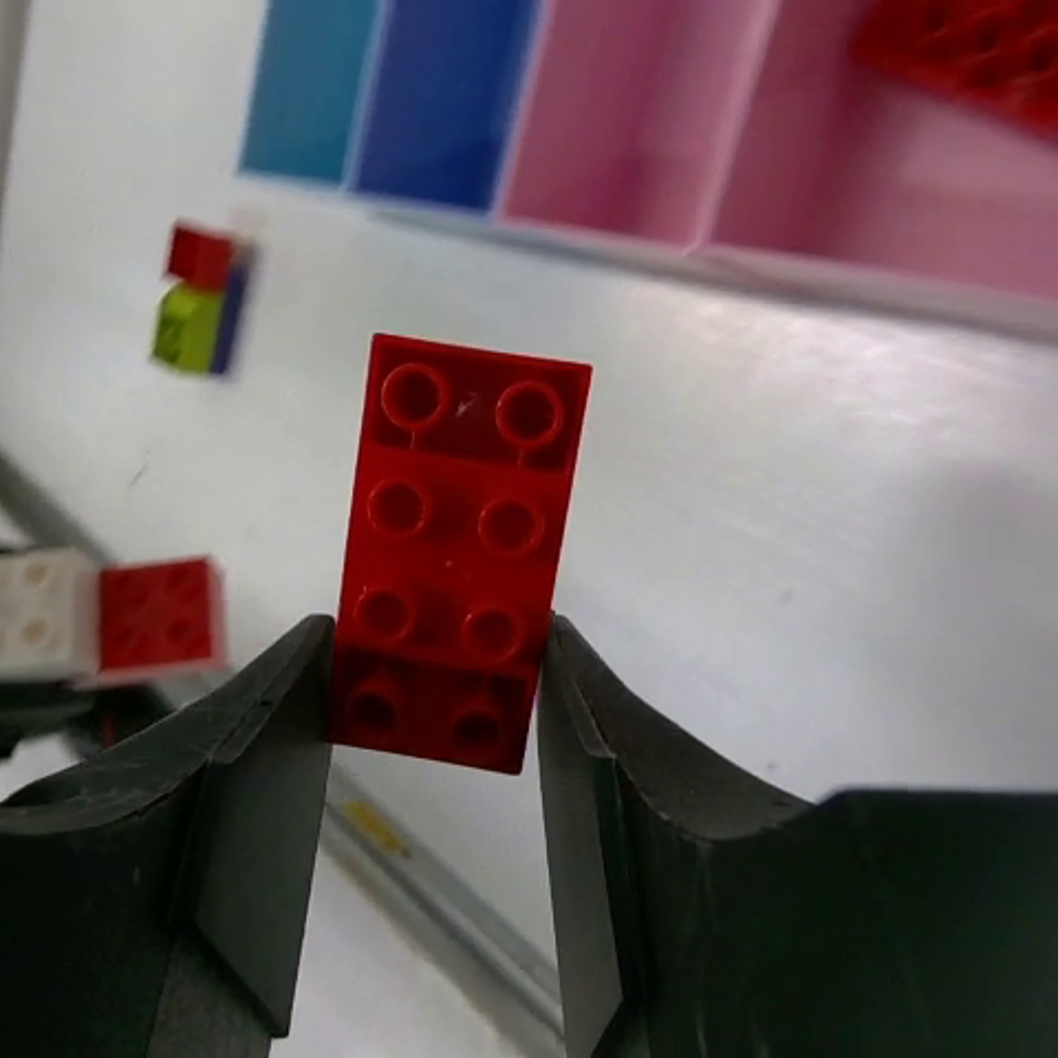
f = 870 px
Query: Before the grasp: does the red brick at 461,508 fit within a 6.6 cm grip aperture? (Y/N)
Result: Y
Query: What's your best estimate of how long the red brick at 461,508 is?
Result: 6.1 cm
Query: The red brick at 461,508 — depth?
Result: 12.4 cm
